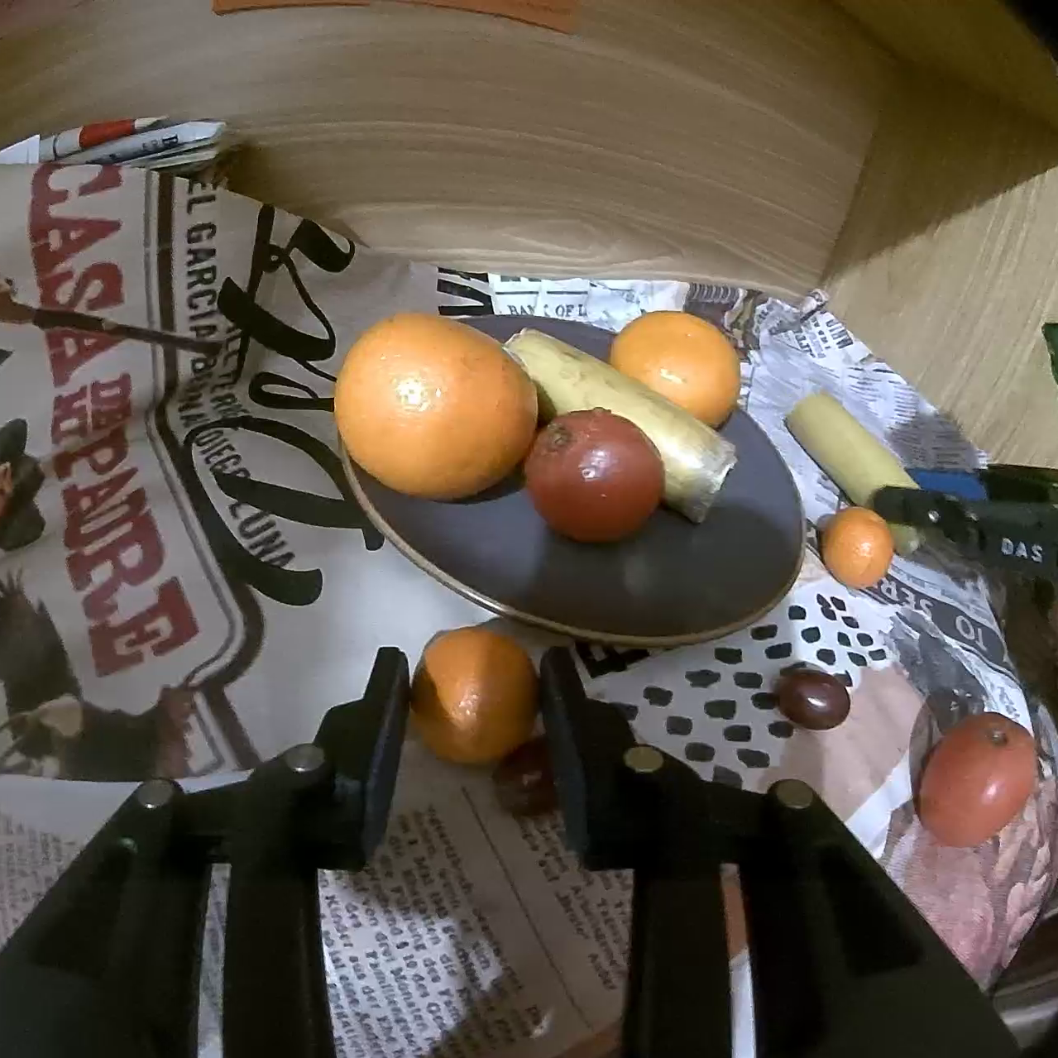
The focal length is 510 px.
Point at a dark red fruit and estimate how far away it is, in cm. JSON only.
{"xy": [592, 468], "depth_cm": 15.0}
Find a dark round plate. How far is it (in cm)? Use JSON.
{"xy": [680, 580], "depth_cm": 16.6}
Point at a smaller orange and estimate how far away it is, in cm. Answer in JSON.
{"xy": [854, 543], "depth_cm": 17.4}
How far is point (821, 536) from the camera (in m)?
0.21
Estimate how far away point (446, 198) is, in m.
0.27
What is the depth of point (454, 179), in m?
0.26
